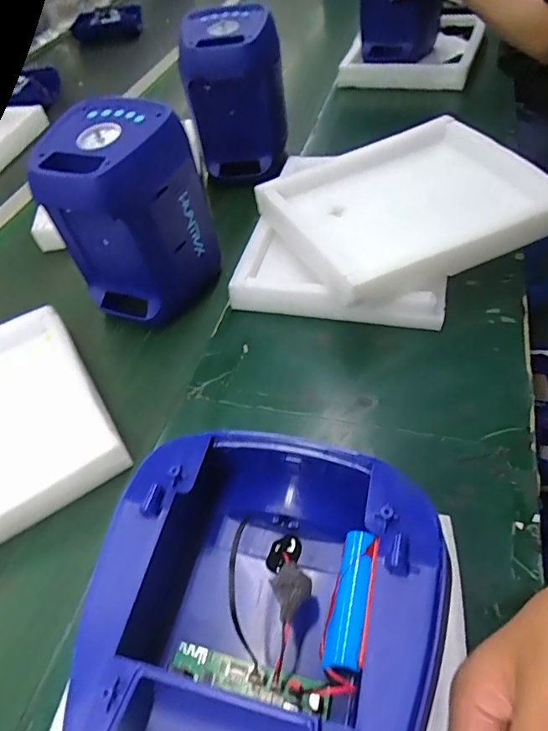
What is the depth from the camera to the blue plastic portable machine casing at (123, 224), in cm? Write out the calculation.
Opposite edges: (73, 105), (190, 304)
Real span across the line of sight ~ 31.3 cm
Span in pixels = sqrt((190 - 73)**2 + (304 - 105)**2) = 231 px
Focal length ~ 490 px
Depth = focal length * real span / span in pixels = 490 * 31.3 / 231 = 66.4 cm
